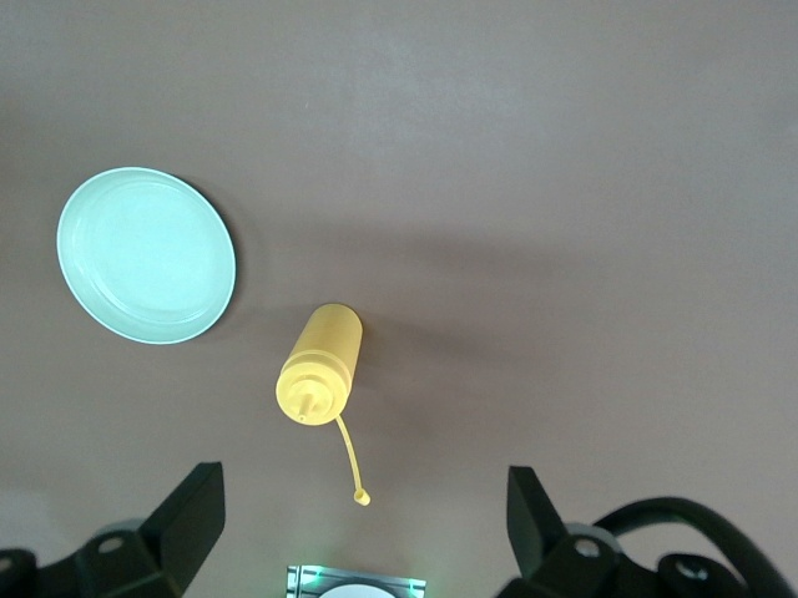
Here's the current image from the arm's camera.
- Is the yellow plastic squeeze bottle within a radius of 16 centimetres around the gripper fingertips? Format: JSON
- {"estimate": false}
